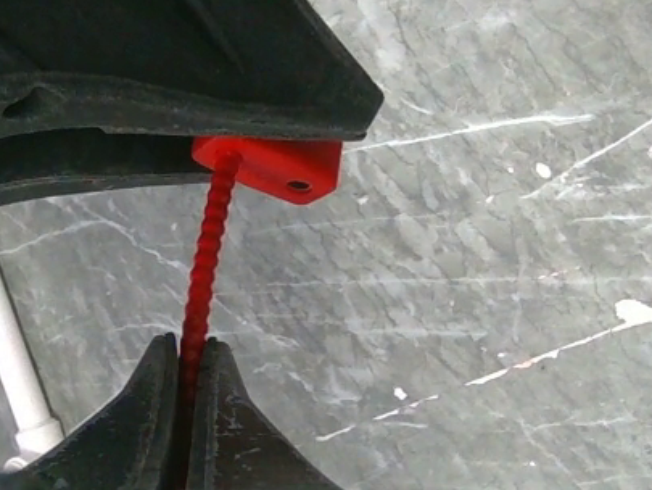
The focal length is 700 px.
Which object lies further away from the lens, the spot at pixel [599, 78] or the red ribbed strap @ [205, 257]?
the spot at pixel [599, 78]
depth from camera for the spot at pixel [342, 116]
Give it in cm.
15.3 cm
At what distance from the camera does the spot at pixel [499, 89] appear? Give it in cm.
37.0 cm
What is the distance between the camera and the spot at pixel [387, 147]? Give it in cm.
39.4 cm
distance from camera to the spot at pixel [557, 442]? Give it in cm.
37.3 cm
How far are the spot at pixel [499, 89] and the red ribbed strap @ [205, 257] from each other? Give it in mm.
264 mm
